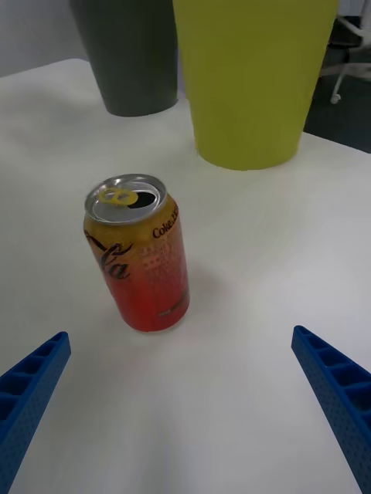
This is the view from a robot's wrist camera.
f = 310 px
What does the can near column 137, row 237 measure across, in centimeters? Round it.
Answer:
I'd put it at 6 cm.
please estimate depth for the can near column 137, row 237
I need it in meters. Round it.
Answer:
0.19 m from the camera.
